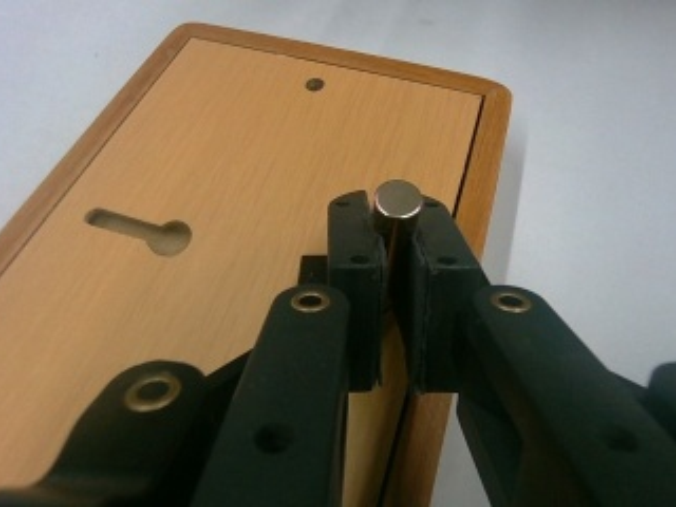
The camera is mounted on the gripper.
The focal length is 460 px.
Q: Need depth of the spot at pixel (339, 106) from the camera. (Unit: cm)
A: 14.9 cm
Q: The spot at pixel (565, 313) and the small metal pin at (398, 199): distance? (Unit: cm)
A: 6.6 cm
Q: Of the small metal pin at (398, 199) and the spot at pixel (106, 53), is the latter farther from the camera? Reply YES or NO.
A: YES
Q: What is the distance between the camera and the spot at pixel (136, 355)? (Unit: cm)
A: 10.4 cm
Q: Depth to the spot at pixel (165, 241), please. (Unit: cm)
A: 12.1 cm
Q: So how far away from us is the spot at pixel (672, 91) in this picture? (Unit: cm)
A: 17.1 cm
